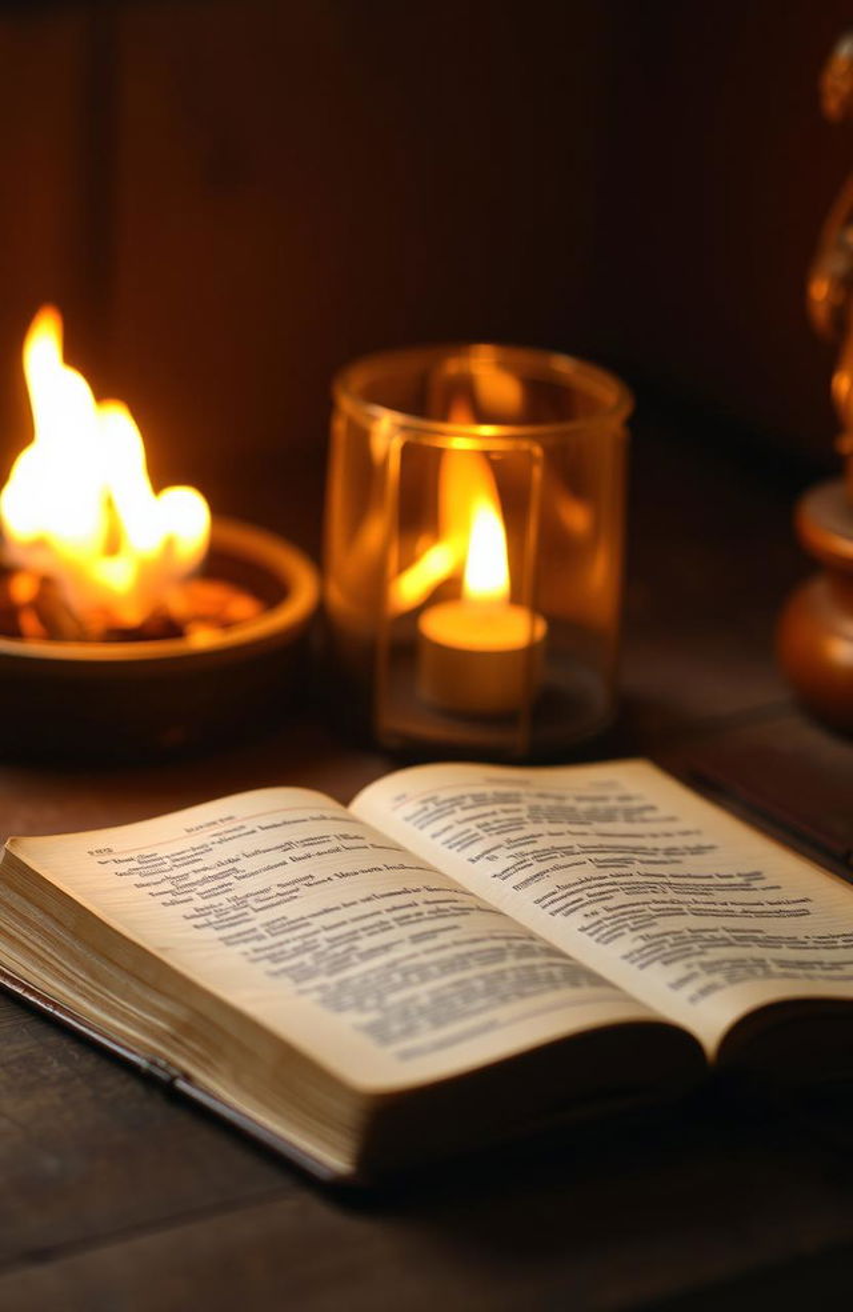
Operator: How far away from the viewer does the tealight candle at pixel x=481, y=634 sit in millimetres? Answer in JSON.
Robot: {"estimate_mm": 799}
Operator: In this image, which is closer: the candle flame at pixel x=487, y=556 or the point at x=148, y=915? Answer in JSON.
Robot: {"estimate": "point at x=148, y=915"}
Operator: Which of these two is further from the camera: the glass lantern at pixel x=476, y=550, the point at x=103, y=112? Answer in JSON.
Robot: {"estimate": "point at x=103, y=112"}
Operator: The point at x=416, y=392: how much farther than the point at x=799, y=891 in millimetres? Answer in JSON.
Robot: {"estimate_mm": 134}
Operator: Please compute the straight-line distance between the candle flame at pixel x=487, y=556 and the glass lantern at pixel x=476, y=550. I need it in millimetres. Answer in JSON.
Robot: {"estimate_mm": 4}
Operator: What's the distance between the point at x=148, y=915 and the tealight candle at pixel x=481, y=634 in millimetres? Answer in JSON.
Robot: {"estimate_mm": 173}
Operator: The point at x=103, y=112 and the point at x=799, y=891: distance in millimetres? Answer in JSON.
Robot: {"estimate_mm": 388}
